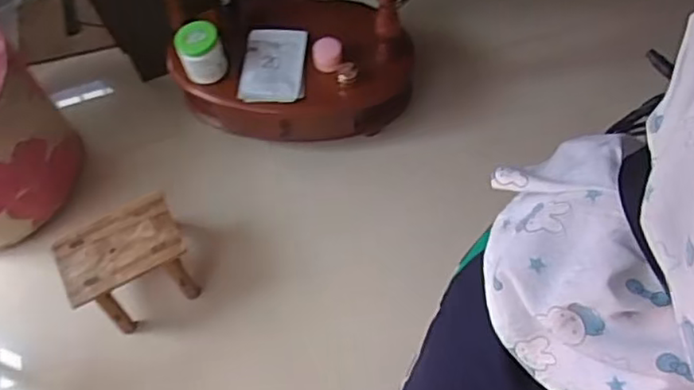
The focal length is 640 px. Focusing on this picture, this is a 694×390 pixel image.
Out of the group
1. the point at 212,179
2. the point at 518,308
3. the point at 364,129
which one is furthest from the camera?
the point at 212,179

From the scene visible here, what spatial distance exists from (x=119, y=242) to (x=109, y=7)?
1.935 feet

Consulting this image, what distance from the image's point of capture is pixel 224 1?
1.48 meters

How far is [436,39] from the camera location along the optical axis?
5.588 feet

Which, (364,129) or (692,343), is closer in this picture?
(692,343)

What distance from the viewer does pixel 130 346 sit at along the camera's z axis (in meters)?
1.38

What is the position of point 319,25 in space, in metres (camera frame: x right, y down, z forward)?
(-0.066, -0.410, 1.534)

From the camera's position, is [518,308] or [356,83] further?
[356,83]

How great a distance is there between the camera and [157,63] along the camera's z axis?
168.2 cm

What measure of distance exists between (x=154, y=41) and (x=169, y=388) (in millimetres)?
841

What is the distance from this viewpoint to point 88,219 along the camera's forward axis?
1569mm

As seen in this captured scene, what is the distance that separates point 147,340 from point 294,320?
326 millimetres

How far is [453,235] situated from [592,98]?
1.621ft

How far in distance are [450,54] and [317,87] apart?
43.8 centimetres

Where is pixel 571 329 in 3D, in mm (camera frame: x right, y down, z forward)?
(153, 92, 434)

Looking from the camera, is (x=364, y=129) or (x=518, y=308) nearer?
(x=518, y=308)

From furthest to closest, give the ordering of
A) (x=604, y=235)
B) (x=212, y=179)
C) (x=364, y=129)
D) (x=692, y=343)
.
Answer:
(x=212, y=179)
(x=364, y=129)
(x=604, y=235)
(x=692, y=343)

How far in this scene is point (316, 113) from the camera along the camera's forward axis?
1.46 meters

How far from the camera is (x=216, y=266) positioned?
1487 mm

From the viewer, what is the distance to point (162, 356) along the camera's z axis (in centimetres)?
138.7

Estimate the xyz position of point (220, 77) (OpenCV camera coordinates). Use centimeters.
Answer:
(-29.2, -27.2, 147.4)

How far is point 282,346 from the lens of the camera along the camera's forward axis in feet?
4.69

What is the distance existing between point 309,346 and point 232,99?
584 millimetres
